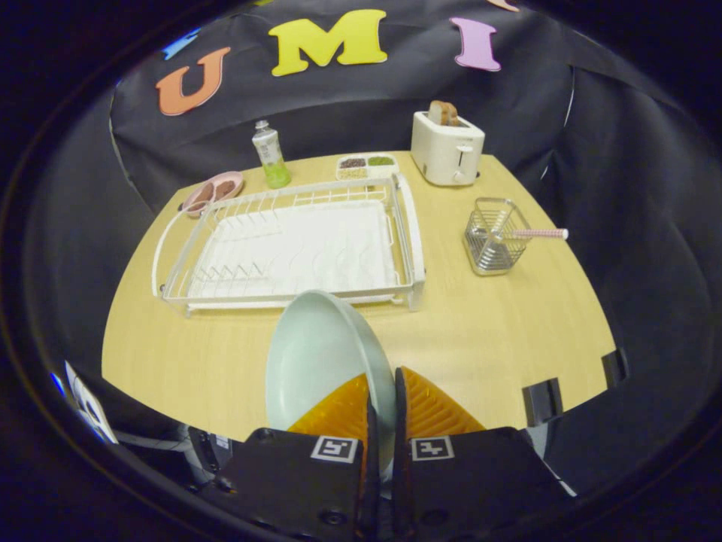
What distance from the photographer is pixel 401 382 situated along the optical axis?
120 millimetres

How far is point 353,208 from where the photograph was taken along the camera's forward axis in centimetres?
48.4

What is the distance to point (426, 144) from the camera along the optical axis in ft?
1.573

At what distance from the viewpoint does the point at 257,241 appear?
1.408 feet

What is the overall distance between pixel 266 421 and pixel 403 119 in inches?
35.91

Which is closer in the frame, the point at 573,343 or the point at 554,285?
the point at 573,343

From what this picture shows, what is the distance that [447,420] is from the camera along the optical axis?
0.078 meters

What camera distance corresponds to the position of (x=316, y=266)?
1.259 ft

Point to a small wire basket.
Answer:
(495,237)

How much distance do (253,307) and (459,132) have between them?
53.0 cm

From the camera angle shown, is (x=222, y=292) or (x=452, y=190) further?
(x=452, y=190)

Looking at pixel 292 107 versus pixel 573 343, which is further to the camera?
pixel 292 107

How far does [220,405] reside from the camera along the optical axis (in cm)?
24.6

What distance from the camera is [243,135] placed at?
62.6 cm

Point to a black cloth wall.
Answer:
(616, 151)

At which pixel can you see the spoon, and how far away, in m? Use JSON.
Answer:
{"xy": [537, 234], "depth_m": 0.258}

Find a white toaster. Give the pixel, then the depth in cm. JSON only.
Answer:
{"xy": [447, 147], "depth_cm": 42.2}

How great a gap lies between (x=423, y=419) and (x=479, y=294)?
0.984 ft

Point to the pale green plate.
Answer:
(315, 354)

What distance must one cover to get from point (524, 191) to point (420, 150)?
13.11 inches

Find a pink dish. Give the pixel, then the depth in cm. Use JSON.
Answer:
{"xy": [213, 190], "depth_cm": 59.6}

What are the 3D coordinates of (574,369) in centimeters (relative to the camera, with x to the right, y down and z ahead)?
(31.9, 17.3, 22.7)

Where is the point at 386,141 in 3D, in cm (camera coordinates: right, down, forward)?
(7.3, -50.2, 70.7)
